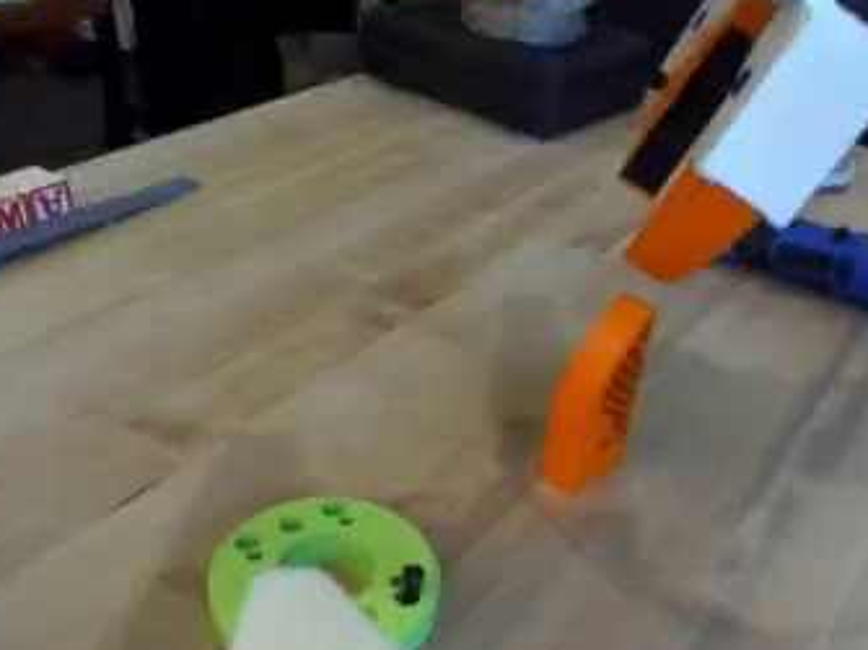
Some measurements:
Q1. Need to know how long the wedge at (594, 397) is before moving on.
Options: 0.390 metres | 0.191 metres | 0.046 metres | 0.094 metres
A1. 0.094 metres

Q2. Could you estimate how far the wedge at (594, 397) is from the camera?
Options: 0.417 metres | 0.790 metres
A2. 0.417 metres

